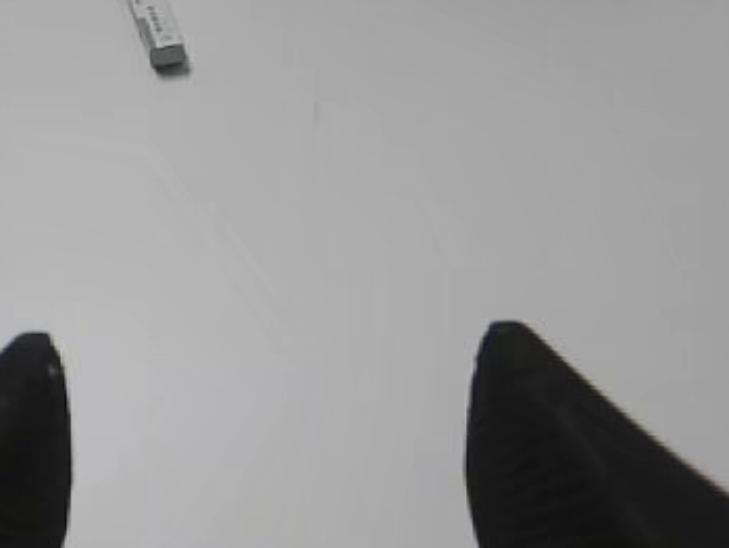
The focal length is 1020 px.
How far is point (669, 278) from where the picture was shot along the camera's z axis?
1.360 feet

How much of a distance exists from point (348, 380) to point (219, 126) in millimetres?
130

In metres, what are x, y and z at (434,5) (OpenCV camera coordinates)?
(0.034, -0.129, 0.487)

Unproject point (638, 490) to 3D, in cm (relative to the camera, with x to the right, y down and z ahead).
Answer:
(2.2, 1.7, 8.7)

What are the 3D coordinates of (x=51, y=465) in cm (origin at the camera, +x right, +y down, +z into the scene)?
(-3.4, 2.1, 10.9)

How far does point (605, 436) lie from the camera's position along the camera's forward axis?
0.313ft

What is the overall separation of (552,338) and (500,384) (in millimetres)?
290

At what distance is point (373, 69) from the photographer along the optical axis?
45.9 cm

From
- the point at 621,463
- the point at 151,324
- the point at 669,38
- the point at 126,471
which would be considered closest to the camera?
the point at 621,463

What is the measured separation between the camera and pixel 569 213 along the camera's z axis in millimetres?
427

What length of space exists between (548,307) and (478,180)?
64 millimetres

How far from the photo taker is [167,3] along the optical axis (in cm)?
45.8

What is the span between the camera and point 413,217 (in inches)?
16.42

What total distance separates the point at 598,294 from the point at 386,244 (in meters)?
0.084

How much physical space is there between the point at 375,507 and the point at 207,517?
0.056 meters

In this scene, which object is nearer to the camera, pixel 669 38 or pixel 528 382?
pixel 528 382

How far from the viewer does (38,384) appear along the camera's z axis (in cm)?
10.3

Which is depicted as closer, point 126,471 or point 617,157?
point 126,471

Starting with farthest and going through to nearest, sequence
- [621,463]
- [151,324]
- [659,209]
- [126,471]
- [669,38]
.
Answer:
1. [669,38]
2. [659,209]
3. [151,324]
4. [126,471]
5. [621,463]

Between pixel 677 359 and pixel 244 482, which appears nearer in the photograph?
pixel 244 482

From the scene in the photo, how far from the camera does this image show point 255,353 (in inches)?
14.83

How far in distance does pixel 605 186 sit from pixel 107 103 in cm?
21.5

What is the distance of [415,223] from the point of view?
0.415m
